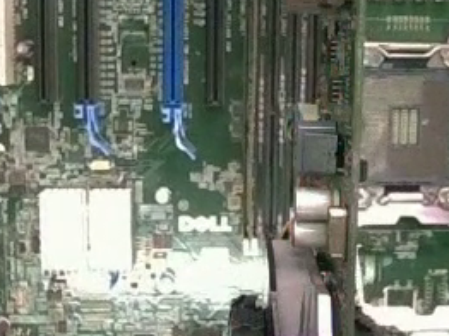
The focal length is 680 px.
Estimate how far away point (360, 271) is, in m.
0.35
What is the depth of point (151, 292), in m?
0.34
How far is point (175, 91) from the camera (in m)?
0.32
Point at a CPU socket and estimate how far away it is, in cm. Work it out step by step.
Pixel: (419, 136)
Opposite edges: (418, 43), (418, 220)
Span in pixels = 220 - 43 = 177 px
True span ≈ 8.8 cm
Distance from the camera = focal length × true span / span in pixels = 680 × 8.8 / 177 = 33.8 cm
